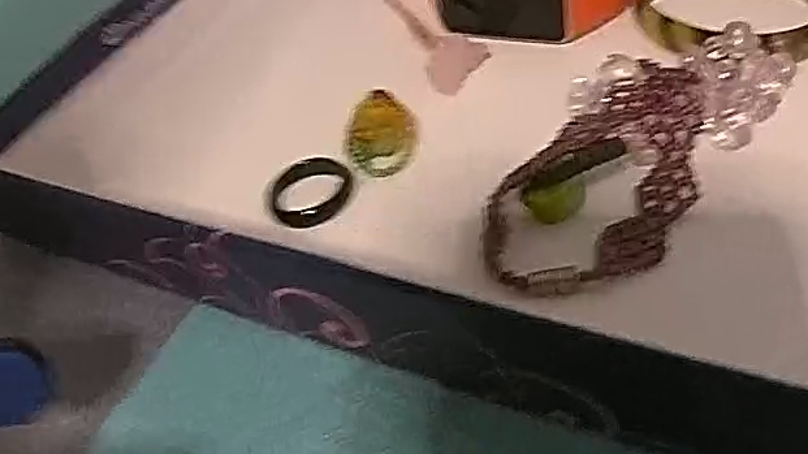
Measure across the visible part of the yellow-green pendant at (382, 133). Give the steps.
Physical size: about 2.2 cm
Opposite edges: (368, 176), (395, 95)
Size in the image = sqrt((395 - 368)^2 + (176 - 95)^2) = 85 px
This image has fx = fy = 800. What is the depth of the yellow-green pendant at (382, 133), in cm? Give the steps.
Depth = focal length * physical size / size in the image = 800 * 2.2 / 85 = 20.7 cm
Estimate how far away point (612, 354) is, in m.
0.12
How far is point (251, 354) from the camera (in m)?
0.17
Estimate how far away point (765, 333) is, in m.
0.15
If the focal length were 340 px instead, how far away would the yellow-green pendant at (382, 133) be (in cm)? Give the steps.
Depth = focal length * physical size / size in the image = 340 * 2.2 / 85 = 8.8 cm
